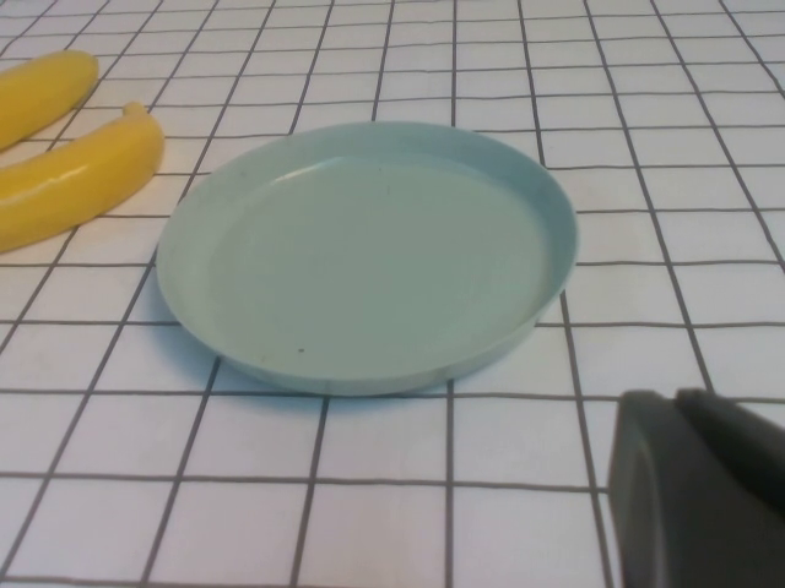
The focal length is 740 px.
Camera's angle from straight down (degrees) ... 49 degrees
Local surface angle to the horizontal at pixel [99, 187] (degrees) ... 83 degrees
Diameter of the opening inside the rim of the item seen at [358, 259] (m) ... 0.19 m
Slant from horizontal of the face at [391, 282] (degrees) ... 2 degrees
